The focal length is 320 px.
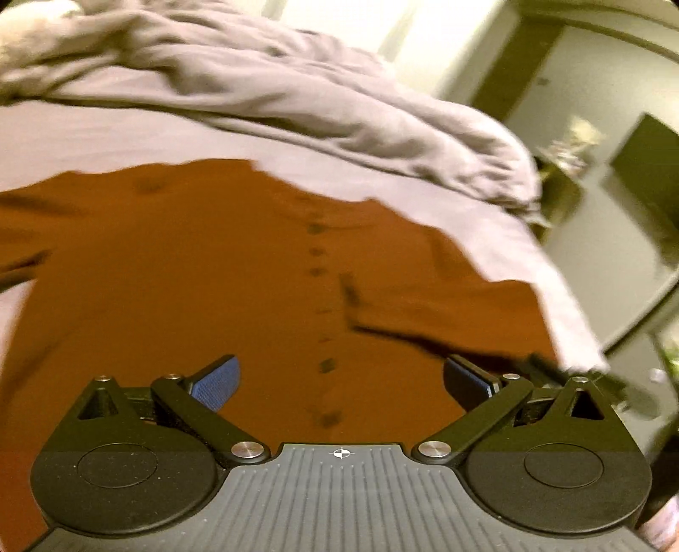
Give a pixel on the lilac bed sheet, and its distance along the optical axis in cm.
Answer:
(106, 136), 32.9 cm

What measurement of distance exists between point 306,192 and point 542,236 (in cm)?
223.5

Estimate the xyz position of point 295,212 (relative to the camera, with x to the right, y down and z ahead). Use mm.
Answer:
(-51, -78, 353)

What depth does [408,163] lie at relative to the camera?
2.007 feet

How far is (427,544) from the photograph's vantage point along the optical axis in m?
0.036

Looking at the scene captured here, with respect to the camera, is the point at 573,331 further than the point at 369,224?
Yes

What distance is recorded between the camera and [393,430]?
217 mm

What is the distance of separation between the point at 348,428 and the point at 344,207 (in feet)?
0.936

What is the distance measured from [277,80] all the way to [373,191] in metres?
0.269

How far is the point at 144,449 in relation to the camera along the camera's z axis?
0.053 metres

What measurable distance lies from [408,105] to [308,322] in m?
0.617

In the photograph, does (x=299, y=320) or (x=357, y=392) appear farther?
(x=299, y=320)

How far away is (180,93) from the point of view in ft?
1.408

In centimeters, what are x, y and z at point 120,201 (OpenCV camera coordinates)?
(-22.4, -8.1, 26.0)

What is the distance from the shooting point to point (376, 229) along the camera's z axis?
40.1cm

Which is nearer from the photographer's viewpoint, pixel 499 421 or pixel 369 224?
pixel 499 421

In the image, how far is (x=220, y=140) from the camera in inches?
17.10

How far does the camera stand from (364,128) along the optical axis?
538mm
